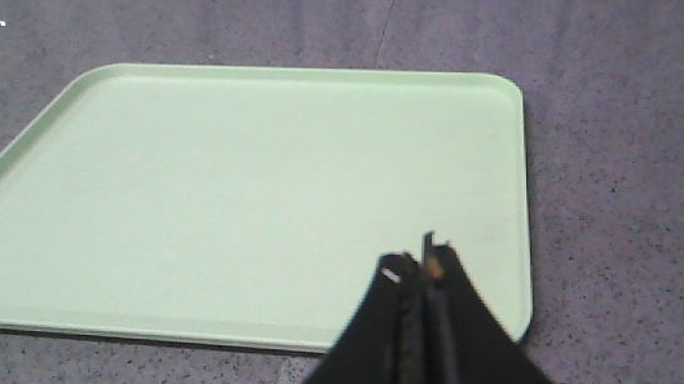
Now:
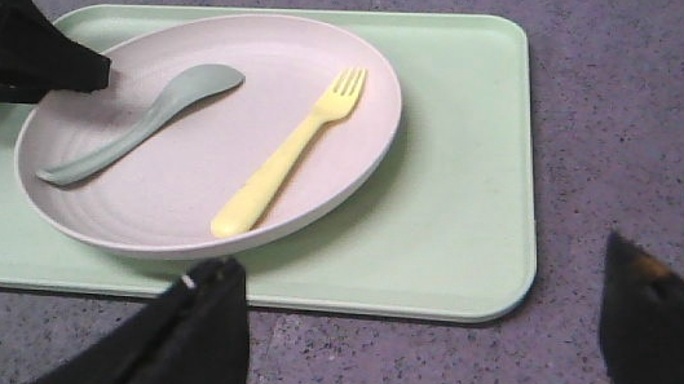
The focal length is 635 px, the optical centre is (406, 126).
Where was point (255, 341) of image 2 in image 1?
[262, 383]
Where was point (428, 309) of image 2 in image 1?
hidden
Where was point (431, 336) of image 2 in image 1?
hidden
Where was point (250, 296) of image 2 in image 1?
[256, 339]
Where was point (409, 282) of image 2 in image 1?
hidden
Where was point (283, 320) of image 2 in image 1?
[289, 362]
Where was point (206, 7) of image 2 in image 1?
[219, 66]
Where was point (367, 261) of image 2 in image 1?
hidden
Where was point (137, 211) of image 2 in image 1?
[151, 257]
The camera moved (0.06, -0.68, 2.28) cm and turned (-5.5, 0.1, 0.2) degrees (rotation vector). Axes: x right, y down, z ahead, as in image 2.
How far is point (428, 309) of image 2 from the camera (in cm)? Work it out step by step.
In image 1: hidden, so can't triangulate
Estimated depth: about 30.5 cm
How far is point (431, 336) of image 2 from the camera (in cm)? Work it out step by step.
In image 1: hidden, so can't triangulate
Estimated depth: about 30.7 cm
